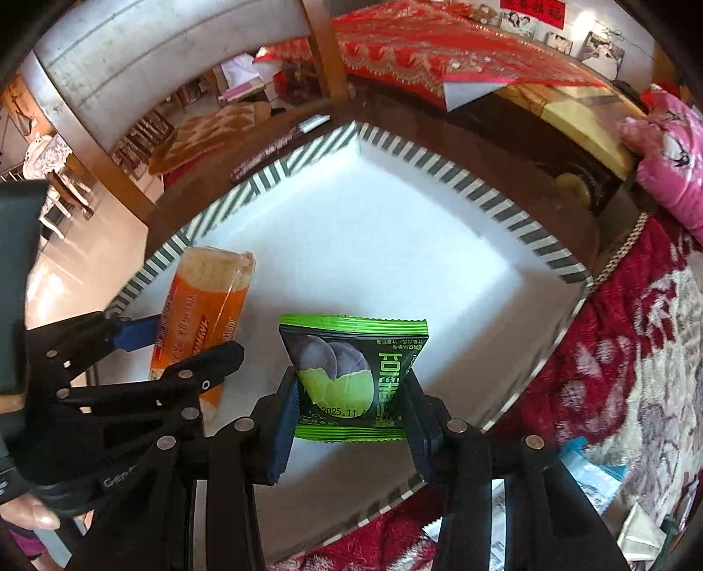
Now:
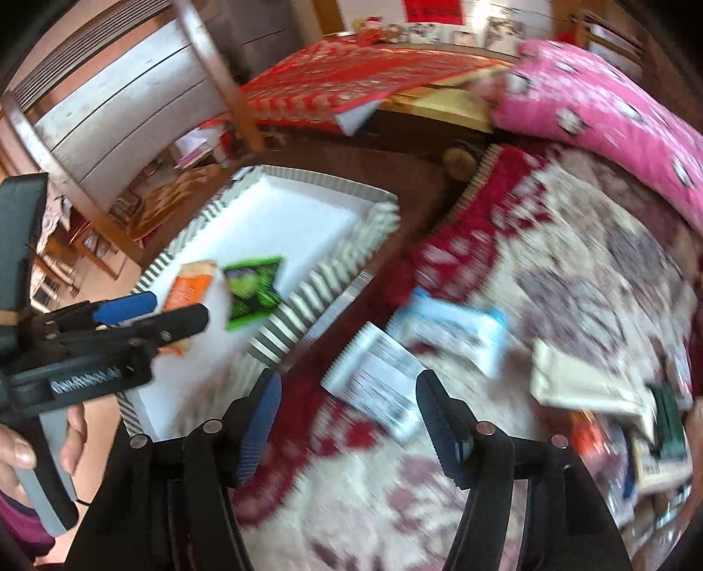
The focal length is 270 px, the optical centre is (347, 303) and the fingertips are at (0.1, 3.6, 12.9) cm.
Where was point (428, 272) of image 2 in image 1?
[576, 389]
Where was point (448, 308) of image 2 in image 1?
[589, 466]
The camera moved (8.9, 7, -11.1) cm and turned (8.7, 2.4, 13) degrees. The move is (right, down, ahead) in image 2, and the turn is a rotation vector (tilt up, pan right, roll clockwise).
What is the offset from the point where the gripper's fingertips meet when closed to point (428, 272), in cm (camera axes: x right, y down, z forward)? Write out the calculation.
Match in image 1: (576, 389)
Lens distortion: too large to triangulate
Depth ~ 23.8 cm
Right of the camera ~ 7.4 cm
Down from the camera ~ -2.8 cm
Offset = (right, down, depth) - fingertips = (7.4, -2.8, 23.8) - (0.1, 3.6, 12.9) = (7.3, -6.4, 10.9) cm
Between the fingers? no
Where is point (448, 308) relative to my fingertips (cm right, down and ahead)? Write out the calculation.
Match in image 1: (589, 466)
Lens distortion: too large to triangulate
Depth ~ 18.3 cm
Right of the camera ~ 7.2 cm
Down from the camera ~ 0.4 cm
Offset = (right, down, depth) - fingertips = (7.2, 0.4, 18.3) - (0.1, 3.6, 12.9) = (7.1, -3.2, 5.4) cm
Between the fingers? no
